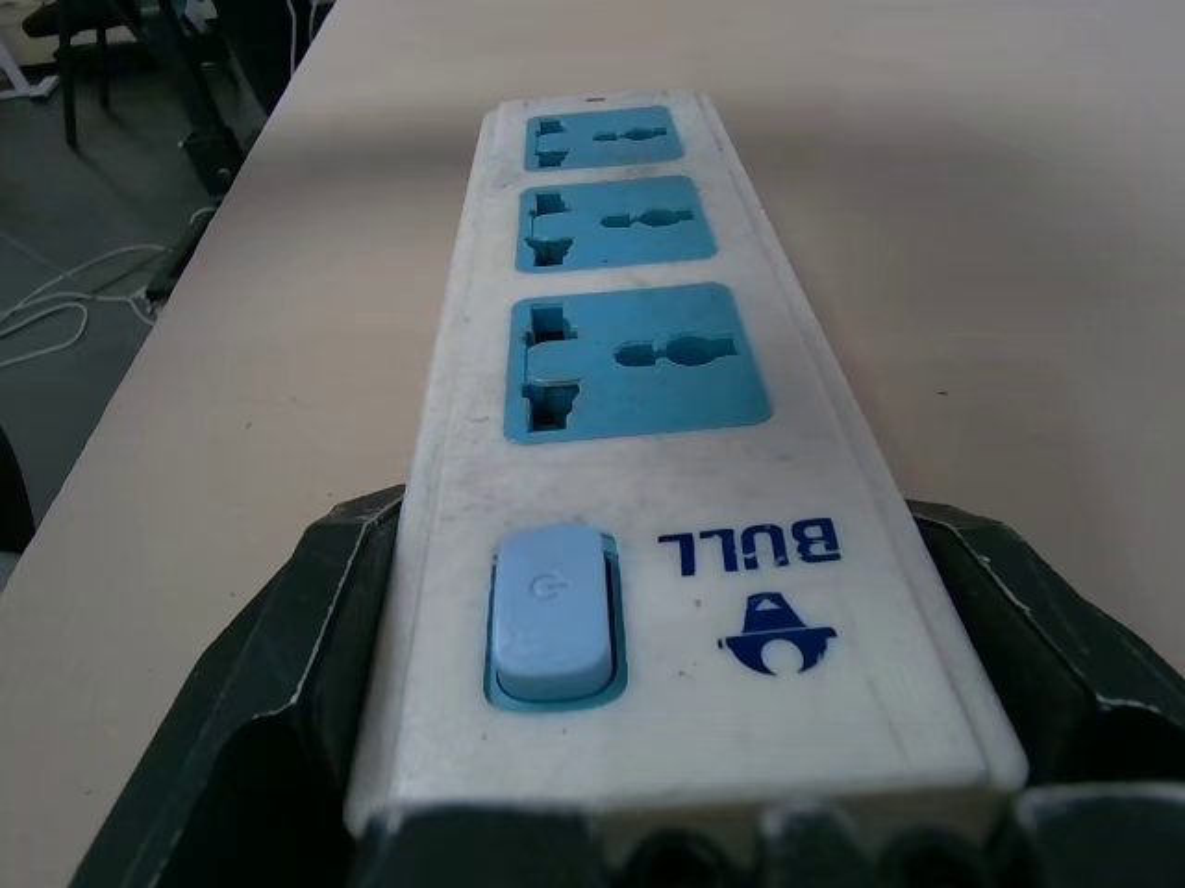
- width across the pale blue switch: 10 mm
- the pale blue switch long side: 16 mm
- distance from camera to the power strip: 76 mm
